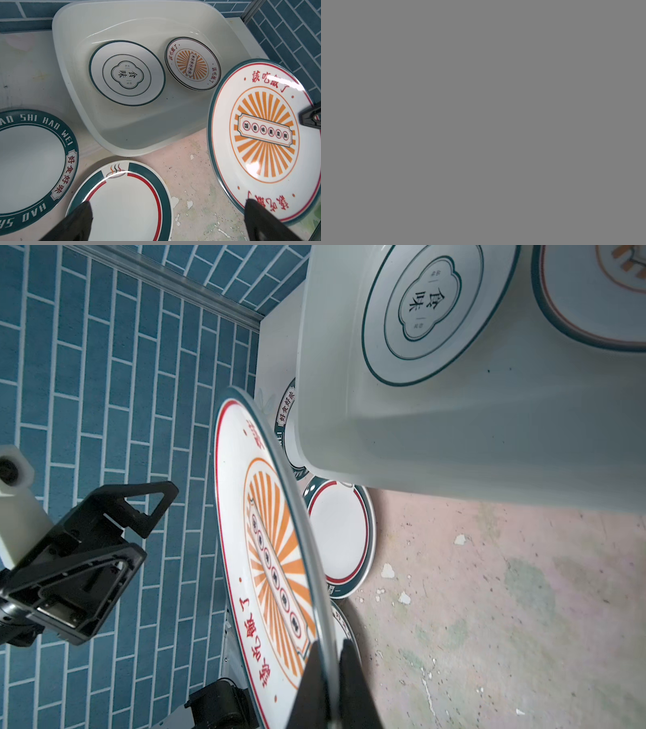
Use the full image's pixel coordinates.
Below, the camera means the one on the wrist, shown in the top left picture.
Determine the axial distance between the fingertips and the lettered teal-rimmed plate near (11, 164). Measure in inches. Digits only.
5.6

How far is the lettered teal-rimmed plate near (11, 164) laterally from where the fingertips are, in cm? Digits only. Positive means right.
-25.8

